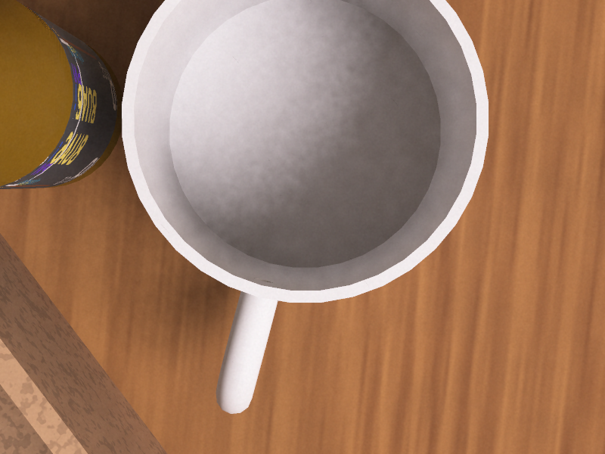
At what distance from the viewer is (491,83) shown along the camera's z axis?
0.395 m

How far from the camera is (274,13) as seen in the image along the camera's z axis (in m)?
0.390

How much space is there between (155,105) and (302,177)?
0.201 ft

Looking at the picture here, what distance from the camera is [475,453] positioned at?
1.310 ft

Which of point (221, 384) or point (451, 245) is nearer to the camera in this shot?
point (221, 384)

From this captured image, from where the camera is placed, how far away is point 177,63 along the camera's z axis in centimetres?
37.0

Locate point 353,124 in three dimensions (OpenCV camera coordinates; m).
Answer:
(0.016, -0.032, 0.392)

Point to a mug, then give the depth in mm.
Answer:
[302,147], 392 mm

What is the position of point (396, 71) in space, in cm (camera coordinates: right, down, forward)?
(2.9, -4.8, 39.1)

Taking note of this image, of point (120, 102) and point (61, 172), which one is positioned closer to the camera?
point (61, 172)

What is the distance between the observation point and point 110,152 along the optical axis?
0.395 m

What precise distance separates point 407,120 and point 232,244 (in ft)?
0.218

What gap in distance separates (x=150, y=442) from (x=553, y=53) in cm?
17.5

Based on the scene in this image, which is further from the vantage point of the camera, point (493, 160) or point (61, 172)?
point (493, 160)

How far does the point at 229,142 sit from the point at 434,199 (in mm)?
71

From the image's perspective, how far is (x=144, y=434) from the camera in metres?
0.389

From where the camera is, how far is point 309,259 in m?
0.393

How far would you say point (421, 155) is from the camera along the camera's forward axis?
15.43 inches
